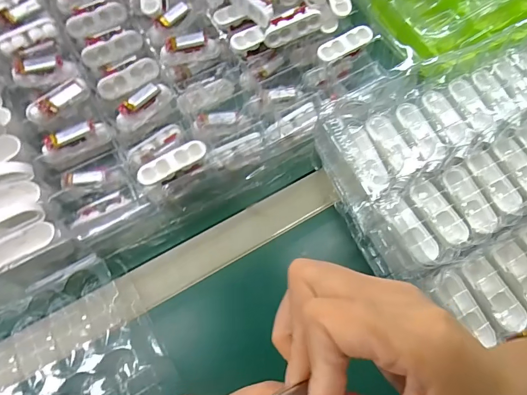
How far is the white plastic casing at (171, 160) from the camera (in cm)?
33.0
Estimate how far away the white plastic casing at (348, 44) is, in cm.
38.8
